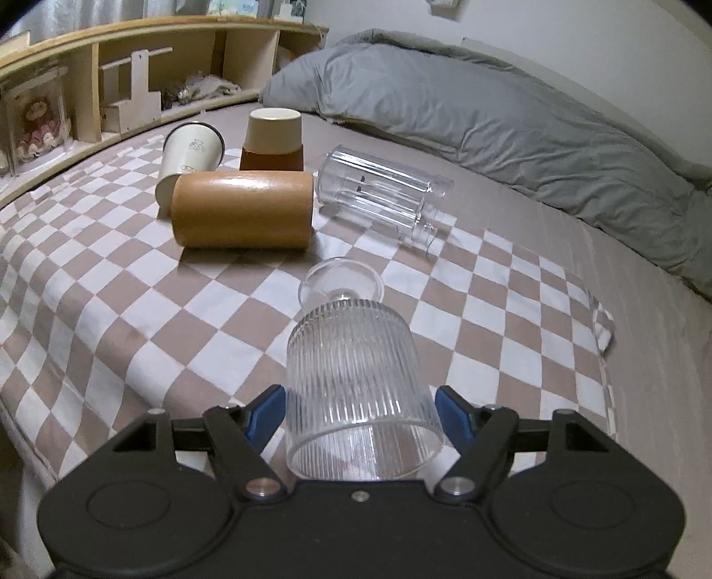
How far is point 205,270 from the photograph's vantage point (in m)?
0.26

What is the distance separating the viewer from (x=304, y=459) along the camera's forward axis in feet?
0.39

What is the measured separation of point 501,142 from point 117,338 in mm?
947

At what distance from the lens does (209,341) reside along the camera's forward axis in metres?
0.21

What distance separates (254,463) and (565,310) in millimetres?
343

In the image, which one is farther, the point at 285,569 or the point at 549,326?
the point at 549,326

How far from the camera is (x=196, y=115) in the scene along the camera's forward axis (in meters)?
0.73

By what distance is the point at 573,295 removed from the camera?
333 millimetres

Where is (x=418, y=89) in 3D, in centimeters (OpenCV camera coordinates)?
(15.4, -63.4, 79.9)

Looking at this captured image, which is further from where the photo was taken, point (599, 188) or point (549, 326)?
point (599, 188)

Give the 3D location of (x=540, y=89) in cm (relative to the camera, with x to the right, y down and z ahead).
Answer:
(60.6, -75.7, 83.5)

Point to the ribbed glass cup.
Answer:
[358, 383]

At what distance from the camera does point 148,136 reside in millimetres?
535

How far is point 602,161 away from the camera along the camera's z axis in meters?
0.75

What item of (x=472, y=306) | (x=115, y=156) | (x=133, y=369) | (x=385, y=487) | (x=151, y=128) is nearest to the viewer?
(x=385, y=487)

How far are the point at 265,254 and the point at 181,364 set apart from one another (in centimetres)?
12.9

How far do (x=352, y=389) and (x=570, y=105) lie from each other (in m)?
1.24

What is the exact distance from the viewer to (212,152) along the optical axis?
321 mm
